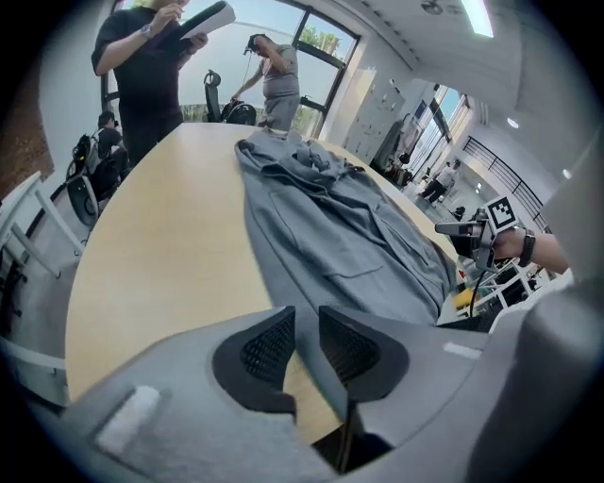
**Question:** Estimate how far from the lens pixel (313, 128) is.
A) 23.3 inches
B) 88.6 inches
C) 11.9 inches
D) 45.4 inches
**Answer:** B

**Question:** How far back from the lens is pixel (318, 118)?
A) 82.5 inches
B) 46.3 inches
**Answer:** A

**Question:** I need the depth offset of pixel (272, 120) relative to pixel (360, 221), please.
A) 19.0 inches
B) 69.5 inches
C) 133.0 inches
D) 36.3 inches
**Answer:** D

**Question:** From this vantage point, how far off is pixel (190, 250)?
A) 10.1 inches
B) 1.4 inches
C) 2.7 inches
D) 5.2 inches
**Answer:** D

